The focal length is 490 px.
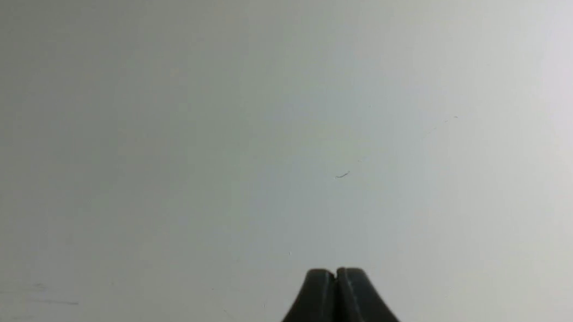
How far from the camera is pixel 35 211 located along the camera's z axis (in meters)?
0.37

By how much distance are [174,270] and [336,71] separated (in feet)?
0.64

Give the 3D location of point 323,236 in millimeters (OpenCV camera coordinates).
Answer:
(28, 58, 380)

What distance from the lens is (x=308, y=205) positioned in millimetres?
382

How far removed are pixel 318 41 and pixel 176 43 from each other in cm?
10.8

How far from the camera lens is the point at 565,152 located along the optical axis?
0.40 meters

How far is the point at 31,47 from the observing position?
0.38m

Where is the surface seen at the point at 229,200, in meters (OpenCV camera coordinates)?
(-0.043, 0.030, 0.378)

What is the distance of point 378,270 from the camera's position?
0.38 metres

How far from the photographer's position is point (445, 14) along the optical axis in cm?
39.9

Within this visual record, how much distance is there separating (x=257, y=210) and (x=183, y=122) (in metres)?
0.09

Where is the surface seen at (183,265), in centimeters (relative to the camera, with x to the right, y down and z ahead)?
(-7.6, 7.8, 37.2)

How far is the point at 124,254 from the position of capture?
0.37 metres

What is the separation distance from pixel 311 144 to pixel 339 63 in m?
0.07

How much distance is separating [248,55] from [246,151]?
0.07 m

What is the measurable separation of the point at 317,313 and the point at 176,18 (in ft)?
1.10

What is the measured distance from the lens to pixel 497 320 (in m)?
0.39

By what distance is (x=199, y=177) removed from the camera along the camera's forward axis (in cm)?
37.8
